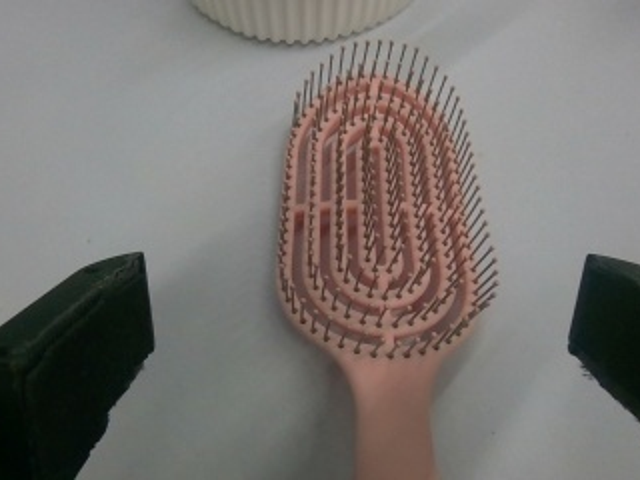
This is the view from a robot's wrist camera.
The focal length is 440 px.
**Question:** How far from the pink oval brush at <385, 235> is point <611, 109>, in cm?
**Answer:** 14.0

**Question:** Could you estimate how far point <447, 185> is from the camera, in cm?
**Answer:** 17.1

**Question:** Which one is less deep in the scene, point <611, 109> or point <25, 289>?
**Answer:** point <25, 289>

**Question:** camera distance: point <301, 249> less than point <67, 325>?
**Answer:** No

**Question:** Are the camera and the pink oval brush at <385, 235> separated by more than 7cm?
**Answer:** Yes

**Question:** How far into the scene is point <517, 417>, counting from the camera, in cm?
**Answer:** 14.0

